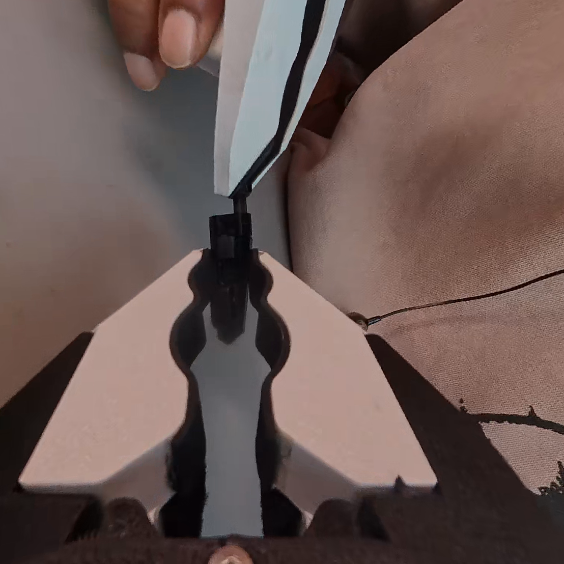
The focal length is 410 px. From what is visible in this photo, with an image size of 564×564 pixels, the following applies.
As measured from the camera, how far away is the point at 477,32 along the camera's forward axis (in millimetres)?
279

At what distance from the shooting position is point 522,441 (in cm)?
21.2

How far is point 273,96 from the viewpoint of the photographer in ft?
0.416

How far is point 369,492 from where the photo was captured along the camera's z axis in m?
0.065

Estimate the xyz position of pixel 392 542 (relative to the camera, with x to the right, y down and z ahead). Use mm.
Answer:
(15, 36, 58)

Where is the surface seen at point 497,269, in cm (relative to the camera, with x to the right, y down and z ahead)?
(10.9, -0.6, 22.9)

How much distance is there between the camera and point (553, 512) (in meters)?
0.206

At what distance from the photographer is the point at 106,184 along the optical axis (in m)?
0.146

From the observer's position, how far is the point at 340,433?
73 millimetres

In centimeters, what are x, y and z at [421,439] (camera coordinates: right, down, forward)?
(2.3, 2.7, 7.4)

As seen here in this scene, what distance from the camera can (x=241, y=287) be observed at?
146 mm

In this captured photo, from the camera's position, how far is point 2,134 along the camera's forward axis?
115 millimetres
